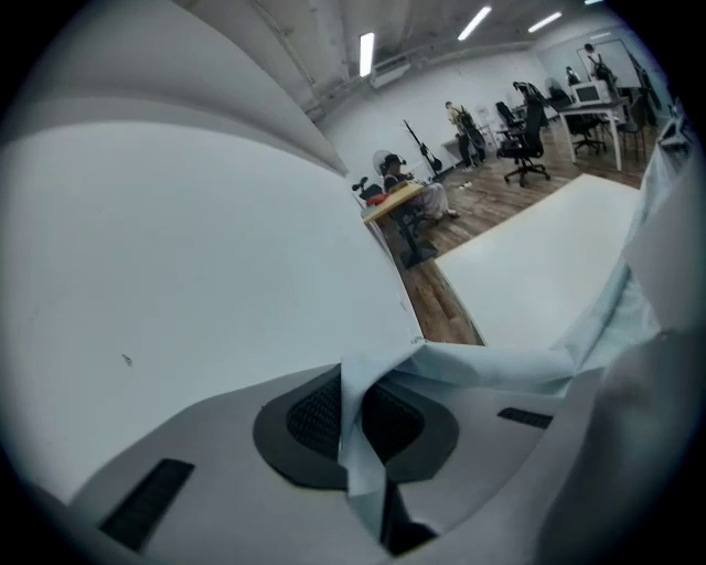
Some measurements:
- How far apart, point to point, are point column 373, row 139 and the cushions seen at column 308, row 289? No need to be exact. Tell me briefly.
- I can't tell, because I don't see any cushions.
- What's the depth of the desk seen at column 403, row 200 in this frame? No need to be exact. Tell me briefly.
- Somewhere near 1.3 metres.
